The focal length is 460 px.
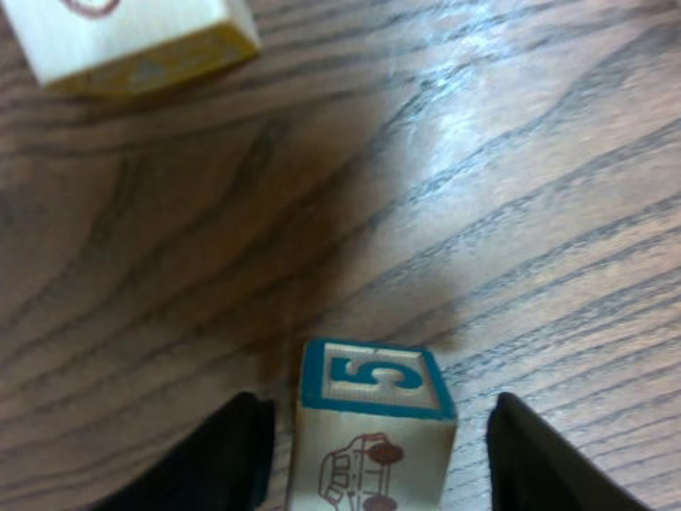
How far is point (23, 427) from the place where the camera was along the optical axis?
0.116m

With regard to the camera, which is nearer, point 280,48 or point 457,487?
point 280,48

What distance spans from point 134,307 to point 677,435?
142 mm

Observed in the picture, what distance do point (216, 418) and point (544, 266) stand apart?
0.078 meters

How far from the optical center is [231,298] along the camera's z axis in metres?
0.107

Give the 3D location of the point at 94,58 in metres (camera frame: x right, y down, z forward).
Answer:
(-0.035, -0.028, 0.067)

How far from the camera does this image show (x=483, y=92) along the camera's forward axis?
0.313ft

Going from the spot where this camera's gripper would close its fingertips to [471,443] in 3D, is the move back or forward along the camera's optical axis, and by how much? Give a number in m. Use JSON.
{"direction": "forward", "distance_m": 0.022}

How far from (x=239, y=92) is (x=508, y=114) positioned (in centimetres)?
5.7

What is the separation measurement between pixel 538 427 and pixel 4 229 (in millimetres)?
115

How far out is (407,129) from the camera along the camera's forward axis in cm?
9.8

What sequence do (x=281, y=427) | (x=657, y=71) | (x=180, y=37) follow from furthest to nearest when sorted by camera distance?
1. (x=281, y=427)
2. (x=657, y=71)
3. (x=180, y=37)

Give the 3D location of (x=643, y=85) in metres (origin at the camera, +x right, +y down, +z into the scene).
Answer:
(0.065, -0.036, 0.095)

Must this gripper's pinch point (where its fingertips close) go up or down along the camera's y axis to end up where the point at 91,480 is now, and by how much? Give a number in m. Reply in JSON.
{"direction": "down", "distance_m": 0.024}

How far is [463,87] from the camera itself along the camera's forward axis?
0.095 m

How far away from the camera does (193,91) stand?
9.6cm

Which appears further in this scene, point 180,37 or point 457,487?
point 457,487

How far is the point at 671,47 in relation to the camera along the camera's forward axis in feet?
0.304

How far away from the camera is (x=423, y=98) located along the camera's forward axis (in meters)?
0.096

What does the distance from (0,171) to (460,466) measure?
128mm

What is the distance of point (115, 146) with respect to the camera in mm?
99

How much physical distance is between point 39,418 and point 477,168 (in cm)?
12.0

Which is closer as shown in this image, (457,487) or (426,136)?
(426,136)

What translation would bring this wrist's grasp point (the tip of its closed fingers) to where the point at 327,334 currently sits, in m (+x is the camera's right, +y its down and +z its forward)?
(-0.007, -0.015, 0.015)

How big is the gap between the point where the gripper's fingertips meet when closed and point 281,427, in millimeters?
30

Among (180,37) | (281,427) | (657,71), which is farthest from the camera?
(281,427)

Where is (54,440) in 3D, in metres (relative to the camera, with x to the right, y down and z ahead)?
(-0.071, 0.046, 0.117)
